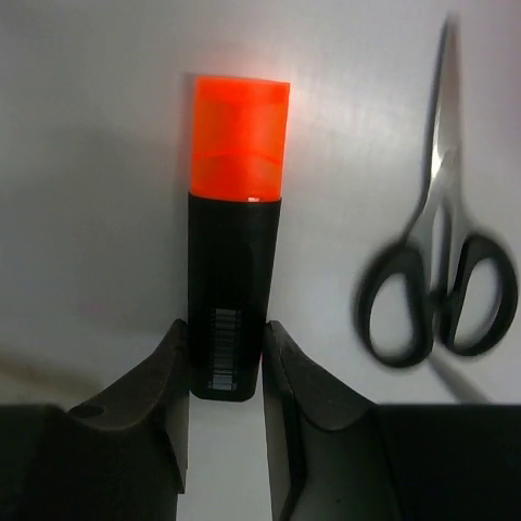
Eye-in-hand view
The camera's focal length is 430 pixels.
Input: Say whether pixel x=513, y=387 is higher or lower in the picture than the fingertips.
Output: lower
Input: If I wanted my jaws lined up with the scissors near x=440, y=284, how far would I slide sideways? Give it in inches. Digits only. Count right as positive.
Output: 3.0
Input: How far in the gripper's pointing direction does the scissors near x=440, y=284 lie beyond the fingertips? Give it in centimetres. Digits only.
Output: 1.3
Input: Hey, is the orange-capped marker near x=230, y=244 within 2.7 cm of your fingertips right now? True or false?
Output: false
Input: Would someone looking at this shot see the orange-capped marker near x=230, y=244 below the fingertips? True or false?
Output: false
